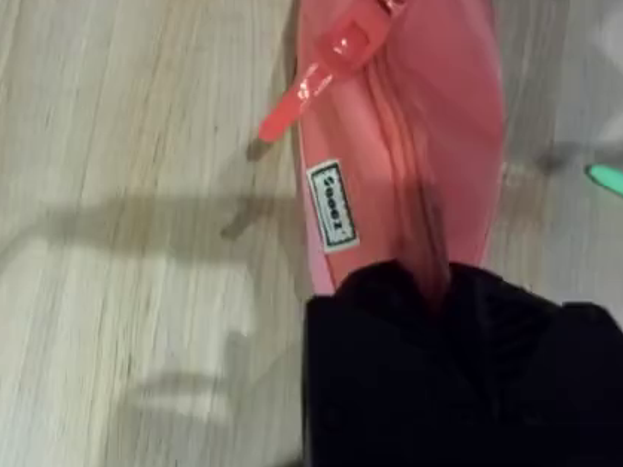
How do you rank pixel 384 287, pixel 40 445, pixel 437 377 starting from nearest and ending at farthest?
pixel 437 377
pixel 384 287
pixel 40 445

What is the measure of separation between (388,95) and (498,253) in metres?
0.125

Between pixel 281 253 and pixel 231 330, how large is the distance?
0.146 ft

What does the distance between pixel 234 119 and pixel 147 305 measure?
0.327 feet

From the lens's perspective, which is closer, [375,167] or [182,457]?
[375,167]

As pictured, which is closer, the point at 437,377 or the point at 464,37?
the point at 437,377

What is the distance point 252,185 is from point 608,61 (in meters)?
0.198

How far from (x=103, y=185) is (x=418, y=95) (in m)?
0.154

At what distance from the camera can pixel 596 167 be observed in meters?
0.280

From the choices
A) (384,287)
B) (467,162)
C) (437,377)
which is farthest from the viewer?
(467,162)

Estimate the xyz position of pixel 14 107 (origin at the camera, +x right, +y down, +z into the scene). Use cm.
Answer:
(-14.3, -6.0, 25.5)

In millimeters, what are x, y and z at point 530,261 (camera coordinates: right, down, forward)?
(110, 14, 278)

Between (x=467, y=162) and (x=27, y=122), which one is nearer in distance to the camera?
(x=467, y=162)

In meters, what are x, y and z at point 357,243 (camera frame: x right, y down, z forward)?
(0.017, 0.004, 0.197)

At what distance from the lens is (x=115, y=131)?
0.852ft

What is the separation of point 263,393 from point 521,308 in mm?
138

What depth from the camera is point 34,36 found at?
259mm

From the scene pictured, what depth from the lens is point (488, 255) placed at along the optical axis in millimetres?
276

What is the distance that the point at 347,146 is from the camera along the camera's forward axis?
0.641 ft

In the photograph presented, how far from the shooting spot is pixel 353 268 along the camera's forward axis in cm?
19.8

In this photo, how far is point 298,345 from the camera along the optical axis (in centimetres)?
26.2

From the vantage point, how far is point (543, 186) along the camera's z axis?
0.281 m

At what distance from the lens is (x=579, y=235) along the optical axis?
11.07 inches
